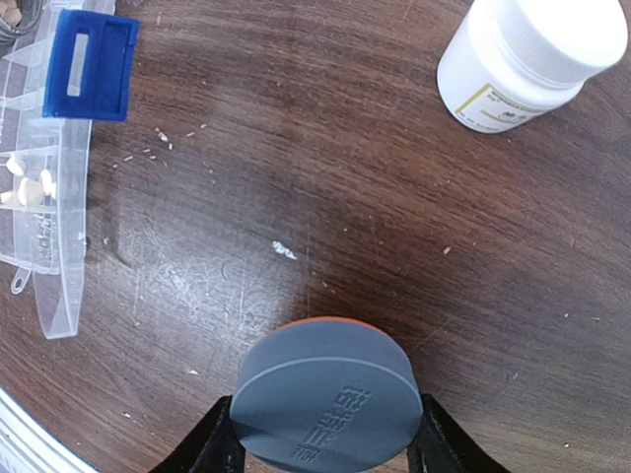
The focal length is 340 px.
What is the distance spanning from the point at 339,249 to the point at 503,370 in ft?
0.259

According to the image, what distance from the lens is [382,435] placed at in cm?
7.8

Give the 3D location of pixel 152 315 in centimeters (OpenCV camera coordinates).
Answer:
(-6.7, 3.3, 12.0)

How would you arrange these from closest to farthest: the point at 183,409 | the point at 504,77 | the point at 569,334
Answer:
1. the point at 504,77
2. the point at 569,334
3. the point at 183,409

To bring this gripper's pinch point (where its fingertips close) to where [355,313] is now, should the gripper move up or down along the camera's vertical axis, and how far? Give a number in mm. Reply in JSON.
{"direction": "up", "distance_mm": 27}

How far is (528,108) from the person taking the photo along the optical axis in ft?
0.216

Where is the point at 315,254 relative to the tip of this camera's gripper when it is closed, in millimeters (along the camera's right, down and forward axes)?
(-3, -48, 18)

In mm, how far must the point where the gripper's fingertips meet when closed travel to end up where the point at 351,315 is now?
34

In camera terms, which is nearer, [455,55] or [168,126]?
[455,55]

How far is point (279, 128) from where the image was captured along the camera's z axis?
0.353 ft

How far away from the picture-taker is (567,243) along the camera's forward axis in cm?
10.0

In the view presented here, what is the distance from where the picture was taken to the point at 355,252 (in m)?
0.109

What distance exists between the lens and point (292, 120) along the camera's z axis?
10.7cm

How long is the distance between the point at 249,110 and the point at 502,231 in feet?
0.315

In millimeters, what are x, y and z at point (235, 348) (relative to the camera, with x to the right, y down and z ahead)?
(-32, 43, 117)

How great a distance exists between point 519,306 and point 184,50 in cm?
15.8

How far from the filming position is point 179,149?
11.2 centimetres

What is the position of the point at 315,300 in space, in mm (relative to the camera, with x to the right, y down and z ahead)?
(-1, 22, 112)

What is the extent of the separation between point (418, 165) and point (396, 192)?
0.012 meters

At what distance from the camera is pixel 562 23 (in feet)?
0.134

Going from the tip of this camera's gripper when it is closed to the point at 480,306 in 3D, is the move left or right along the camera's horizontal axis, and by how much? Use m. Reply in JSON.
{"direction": "right", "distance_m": 0.055}

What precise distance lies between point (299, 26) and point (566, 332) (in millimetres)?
154

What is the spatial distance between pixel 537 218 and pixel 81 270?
0.584 ft

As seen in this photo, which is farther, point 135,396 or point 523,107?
point 135,396

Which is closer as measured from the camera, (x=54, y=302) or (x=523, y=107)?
(x=523, y=107)

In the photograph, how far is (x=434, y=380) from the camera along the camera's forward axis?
0.111 metres

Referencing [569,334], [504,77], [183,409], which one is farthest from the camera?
[183,409]
